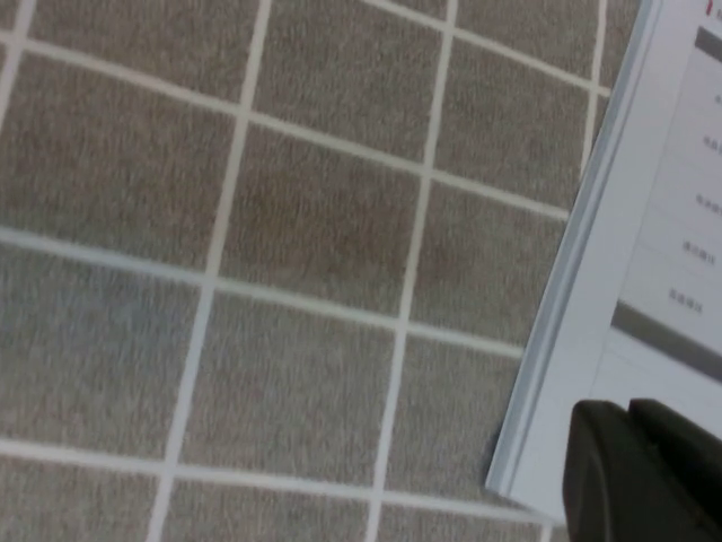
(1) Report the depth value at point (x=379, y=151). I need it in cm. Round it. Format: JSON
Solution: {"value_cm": 20}
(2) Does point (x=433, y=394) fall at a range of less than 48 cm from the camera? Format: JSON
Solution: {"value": true}
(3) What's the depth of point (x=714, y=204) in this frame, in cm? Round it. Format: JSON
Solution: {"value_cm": 25}
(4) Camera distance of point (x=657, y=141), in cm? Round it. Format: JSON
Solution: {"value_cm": 24}
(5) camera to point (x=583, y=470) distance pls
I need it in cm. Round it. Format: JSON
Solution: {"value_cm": 10}
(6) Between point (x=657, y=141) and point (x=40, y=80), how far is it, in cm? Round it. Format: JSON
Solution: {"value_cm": 20}
